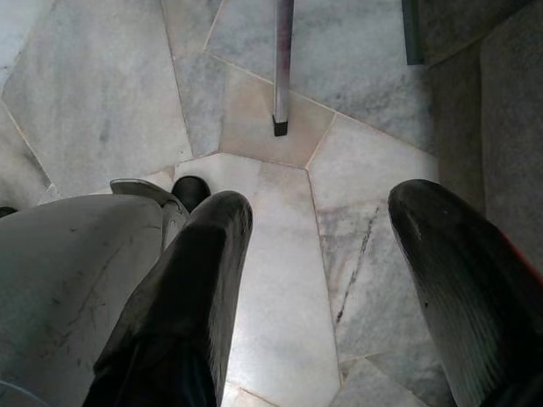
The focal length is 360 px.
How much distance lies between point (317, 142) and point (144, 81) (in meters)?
0.31

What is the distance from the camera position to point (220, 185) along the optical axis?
1.998 ft

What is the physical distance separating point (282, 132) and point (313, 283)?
0.903ft

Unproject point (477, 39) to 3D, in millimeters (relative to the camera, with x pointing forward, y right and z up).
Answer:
(416, 244, 195)

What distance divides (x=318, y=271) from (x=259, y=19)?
44.5 cm

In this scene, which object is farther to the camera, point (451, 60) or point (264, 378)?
point (264, 378)

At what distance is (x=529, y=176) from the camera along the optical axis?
1.097ft

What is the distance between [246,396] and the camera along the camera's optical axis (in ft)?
2.13

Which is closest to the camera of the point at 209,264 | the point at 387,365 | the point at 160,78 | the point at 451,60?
the point at 209,264

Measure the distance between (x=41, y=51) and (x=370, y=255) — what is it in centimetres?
64.9

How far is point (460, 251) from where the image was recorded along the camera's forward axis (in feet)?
0.22

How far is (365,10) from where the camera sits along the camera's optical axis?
1.988 ft

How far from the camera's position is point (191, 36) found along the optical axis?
583mm

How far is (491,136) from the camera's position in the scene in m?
0.38

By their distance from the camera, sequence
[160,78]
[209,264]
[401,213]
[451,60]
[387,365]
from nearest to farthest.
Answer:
[209,264] < [401,213] < [451,60] < [160,78] < [387,365]

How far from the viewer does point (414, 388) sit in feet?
2.22

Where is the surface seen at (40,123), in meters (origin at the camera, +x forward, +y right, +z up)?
(0.577, -0.376, 0.131)

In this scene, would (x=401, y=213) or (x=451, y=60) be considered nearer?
(x=401, y=213)

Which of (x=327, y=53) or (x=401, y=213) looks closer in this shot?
(x=401, y=213)

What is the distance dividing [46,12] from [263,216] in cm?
47.5

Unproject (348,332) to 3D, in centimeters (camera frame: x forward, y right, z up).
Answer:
(65.4, 14.3, -23.8)

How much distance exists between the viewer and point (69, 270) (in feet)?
0.41

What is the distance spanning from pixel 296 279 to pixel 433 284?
0.57 m
